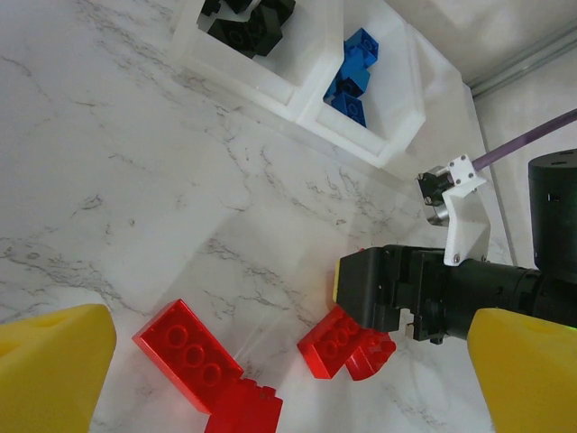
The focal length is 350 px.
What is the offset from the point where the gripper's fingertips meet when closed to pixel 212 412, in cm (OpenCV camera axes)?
(-4.5, 8.7, 11.1)

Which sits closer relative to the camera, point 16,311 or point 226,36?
point 16,311

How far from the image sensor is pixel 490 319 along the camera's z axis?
88 millimetres

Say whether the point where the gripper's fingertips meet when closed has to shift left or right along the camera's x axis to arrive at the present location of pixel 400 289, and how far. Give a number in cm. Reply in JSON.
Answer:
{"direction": "right", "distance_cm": 7.7}

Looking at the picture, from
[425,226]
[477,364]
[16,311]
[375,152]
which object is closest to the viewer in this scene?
[477,364]

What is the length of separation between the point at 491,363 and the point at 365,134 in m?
0.293

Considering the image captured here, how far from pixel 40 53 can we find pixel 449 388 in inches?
18.95

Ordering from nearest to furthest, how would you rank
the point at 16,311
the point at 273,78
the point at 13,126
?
the point at 16,311 < the point at 13,126 < the point at 273,78

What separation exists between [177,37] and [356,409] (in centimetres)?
33.0

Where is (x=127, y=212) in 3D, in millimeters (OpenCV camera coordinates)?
(-106, -2, 233)

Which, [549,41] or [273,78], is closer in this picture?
[273,78]

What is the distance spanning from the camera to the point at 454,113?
0.465 metres

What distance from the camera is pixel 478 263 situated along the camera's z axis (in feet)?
0.767

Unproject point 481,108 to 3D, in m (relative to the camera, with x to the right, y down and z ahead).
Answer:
(0.426, -0.233, 0.766)

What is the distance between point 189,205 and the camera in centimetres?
26.2

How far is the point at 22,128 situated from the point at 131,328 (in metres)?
0.137

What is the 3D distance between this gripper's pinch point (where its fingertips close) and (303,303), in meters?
0.210

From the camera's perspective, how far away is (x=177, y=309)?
213mm

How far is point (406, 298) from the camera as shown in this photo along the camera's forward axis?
0.238 meters

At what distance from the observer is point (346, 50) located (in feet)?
1.255

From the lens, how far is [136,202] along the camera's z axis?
9.40 inches

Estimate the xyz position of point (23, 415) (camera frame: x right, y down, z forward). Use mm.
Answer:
(-48, 36, 64)

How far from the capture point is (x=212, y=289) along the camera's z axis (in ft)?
0.832

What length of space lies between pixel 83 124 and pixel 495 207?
64.8 cm

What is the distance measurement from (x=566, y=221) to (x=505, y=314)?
114 mm

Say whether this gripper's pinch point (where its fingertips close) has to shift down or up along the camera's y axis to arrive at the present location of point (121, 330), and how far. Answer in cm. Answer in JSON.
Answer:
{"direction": "down", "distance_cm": 4.0}
